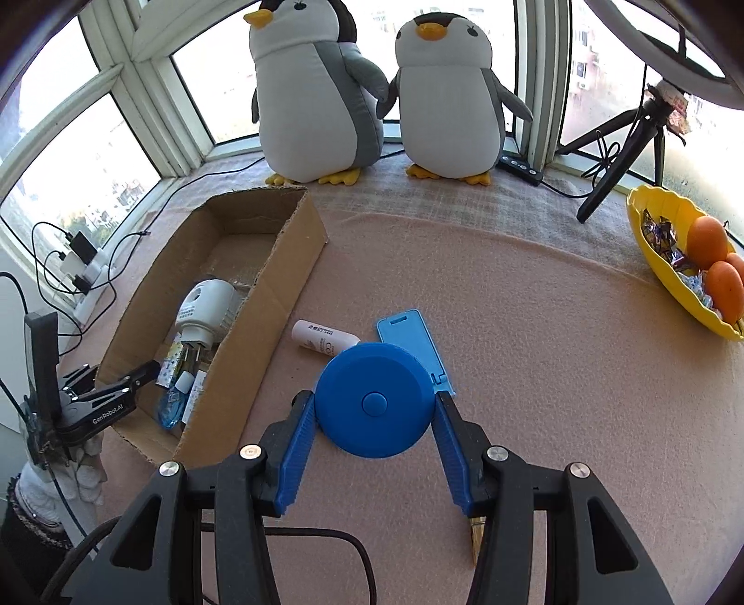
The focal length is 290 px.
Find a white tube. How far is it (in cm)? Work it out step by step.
Position in the image: (319, 334)
Opposite edges: (321, 354), (329, 327)
Span in the image = sqrt((329 - 321)**2 + (354 - 327)**2) = 28 px
Real span ~ 2.1 cm
Depth = focal length * real span / span in the image = 290 * 2.1 / 28 = 21.8 cm
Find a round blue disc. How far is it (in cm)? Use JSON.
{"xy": [372, 373], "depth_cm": 11.1}
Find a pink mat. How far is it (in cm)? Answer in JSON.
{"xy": [535, 373], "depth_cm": 18.9}
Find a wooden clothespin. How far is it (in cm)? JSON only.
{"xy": [477, 535], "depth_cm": 13.3}
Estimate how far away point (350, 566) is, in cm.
14.4
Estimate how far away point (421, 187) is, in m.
0.315
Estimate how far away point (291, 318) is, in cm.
24.9
